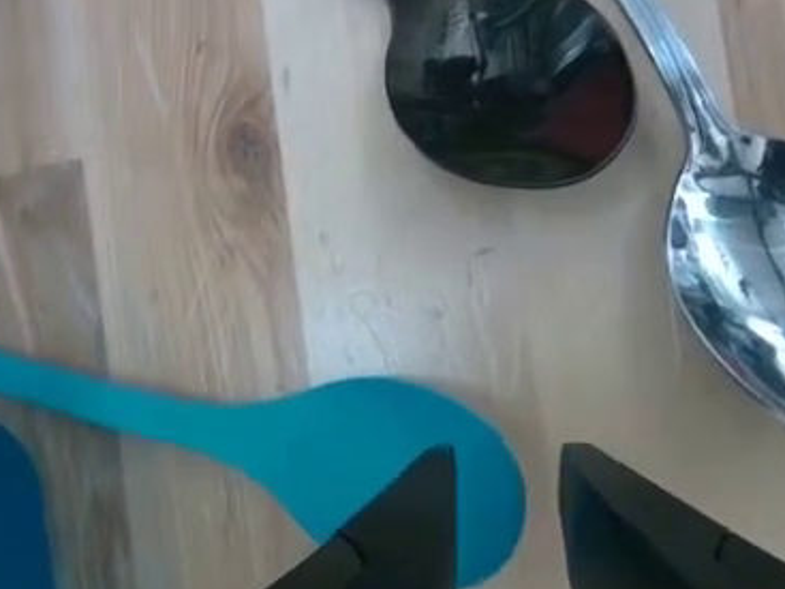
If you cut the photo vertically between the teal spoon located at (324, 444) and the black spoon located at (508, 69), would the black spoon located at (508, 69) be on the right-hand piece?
yes
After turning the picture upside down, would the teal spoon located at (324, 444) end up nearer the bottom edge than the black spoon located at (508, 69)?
no
